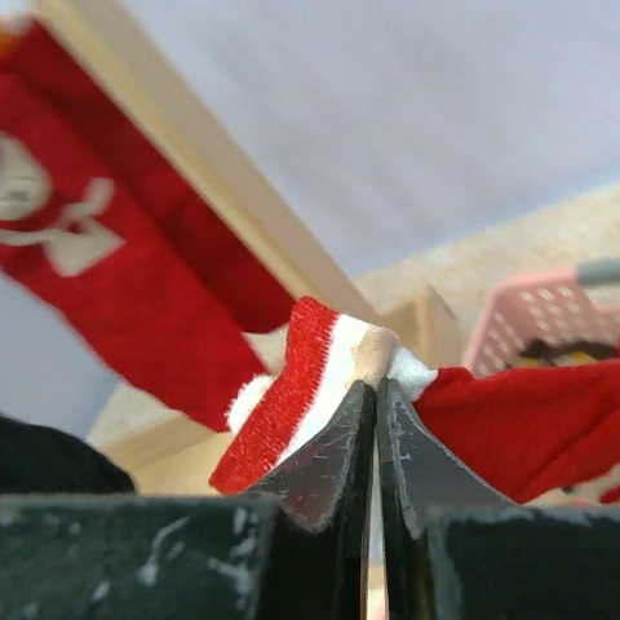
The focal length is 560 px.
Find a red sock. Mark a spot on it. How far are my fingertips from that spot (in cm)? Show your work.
Where the fingertips would meet: pixel (378, 391), depth ≈ 14.9 cm
Red sock: pixel (44, 209), depth ≈ 29.6 cm
Forward = object depth - fingertip depth = 29.6 - 14.9 = 14.7 cm
Right of the fingertips ≈ -18.2 cm
Down from the fingertips ≈ -7.6 cm
Straight-line distance = √(forward² + right² + down²) = √(14.7² + (-18.2)² + (-7.6)²) = 24.6 cm
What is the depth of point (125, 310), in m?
0.33
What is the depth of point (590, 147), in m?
0.55
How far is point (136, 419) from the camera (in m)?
0.80
